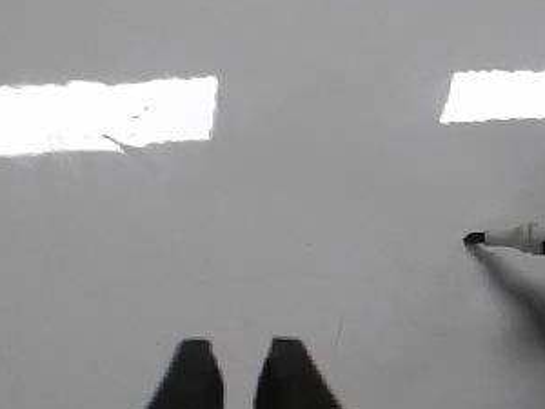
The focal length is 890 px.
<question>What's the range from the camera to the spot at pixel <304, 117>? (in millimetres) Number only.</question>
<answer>361</answer>
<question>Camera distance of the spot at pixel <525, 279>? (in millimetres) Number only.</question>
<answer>400</answer>
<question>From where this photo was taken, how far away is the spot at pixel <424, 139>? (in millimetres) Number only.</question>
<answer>394</answer>
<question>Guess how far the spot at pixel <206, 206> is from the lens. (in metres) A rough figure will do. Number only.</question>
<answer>0.32</answer>
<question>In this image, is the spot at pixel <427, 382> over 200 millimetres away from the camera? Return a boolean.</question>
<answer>True</answer>
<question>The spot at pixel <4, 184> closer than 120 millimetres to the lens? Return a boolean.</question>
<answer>False</answer>
